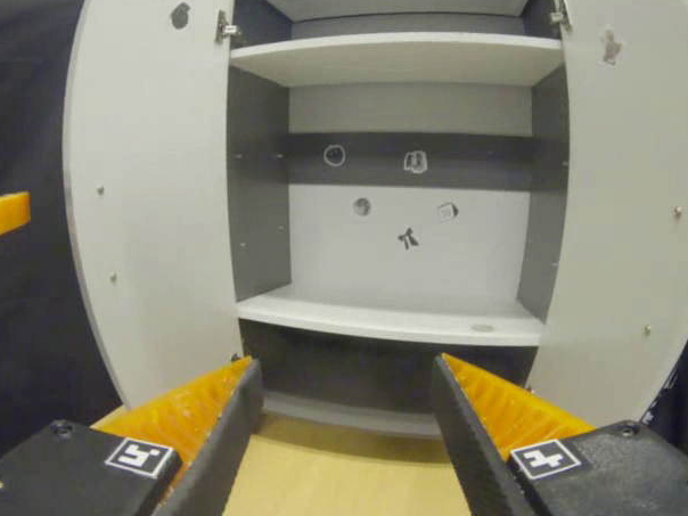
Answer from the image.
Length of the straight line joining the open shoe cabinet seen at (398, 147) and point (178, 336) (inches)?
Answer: 22.1 inches.
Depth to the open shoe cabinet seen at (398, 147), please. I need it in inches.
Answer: 27.6 inches.
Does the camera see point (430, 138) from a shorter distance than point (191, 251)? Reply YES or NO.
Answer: NO.
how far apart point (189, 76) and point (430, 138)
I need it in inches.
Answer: 18.7 inches.
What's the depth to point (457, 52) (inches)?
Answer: 15.6 inches.
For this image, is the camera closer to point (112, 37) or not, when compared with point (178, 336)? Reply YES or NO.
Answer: YES.
